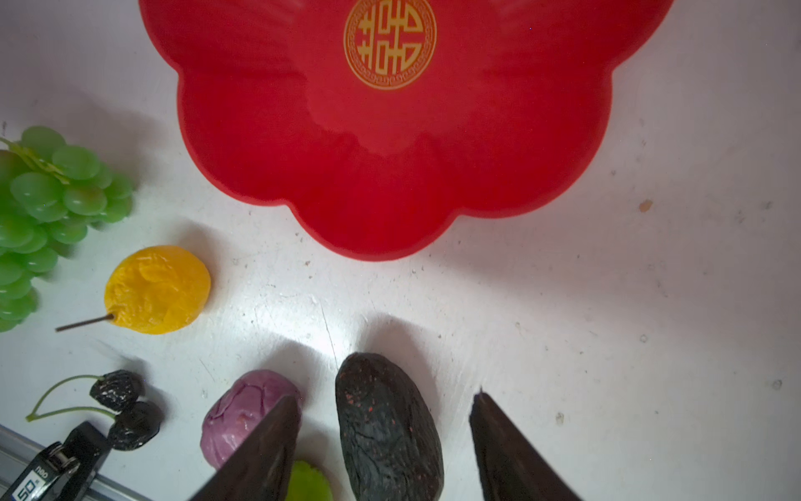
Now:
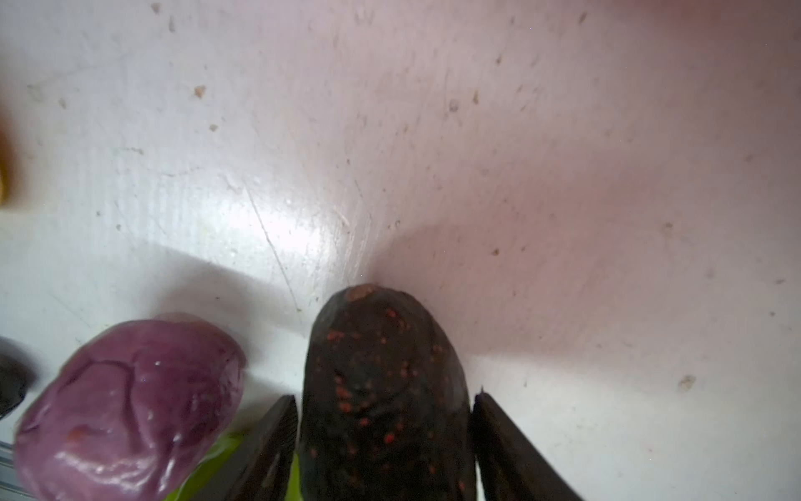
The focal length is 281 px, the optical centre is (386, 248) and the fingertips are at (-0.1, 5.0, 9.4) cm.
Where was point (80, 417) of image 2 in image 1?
[243, 409]
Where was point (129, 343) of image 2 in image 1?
[261, 378]
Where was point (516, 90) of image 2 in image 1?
[438, 266]
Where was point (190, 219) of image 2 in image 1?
[290, 318]
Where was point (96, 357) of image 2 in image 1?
[247, 383]
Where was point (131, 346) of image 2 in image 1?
[261, 380]
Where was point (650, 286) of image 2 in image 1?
[519, 355]
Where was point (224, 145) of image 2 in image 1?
[313, 284]
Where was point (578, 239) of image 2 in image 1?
[478, 330]
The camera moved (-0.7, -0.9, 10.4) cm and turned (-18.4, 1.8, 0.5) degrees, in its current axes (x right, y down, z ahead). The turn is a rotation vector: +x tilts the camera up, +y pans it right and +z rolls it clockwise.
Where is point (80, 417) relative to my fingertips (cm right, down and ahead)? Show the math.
Match in image 1: (243, 409)
Lens distortion: small
With the camera's turn undone = (243, 409) rotated by (18.4, -1.8, -0.5) degrees = (250, 307)
Shift in x = 250 − 80 = 170 px
Pixels from centre = 250 − 386 = -136 px
Depth = (focal length × move right − pixels from centre × move ahead) / shift = (281 × (-0.7) − (-136) × 10.4) / 170 = (-196.7 − (-1414.4)) / 170 = 1217.7 / 170 = 7.2 cm
Right of the camera ≈ -7.9 cm
Down from the camera ≈ 4.0 cm
Offset = (right, down, depth) − fingertips = (-7.9, 4.0, 7.2) − (-0.1, 5.0, 9.4) = (-7.8, -1.0, -2.2) cm
Would closing now pinch that exact spot? no
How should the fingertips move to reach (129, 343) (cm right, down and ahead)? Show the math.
Match in image 1: (261, 378)
Lens distortion: small
With the camera's turn undone = (261, 378) rotated by (18.4, -1.8, -0.5) degrees = (263, 282)
Shift in x = 263 − 129 = 134 px
Pixels from centre = 263 − 386 = -123 px
Depth = (focal length × move right − pixels from centre × move ahead) / shift = (281 × (-0.7) − (-123) × 10.4) / 134 = (-196.7 − (-1279.2)) / 134 = 1082.5 / 134 = 8.1 cm
Right of the camera = (x − centre x) × depth / focal length = (129 − 386) × 8.1 / 281 = -7.4 cm
Down from the camera = (y − centre y) × depth / focal length = (343 − 248) × 8.1 / 281 = 2.7 cm
Offset = (right, down, depth) − fingertips = (-7.4, 2.7, 8.1) − (-0.1, 5.0, 9.4) = (-7.3, -2.3, -1.3) cm
Would closing now pinch that exact spot? no
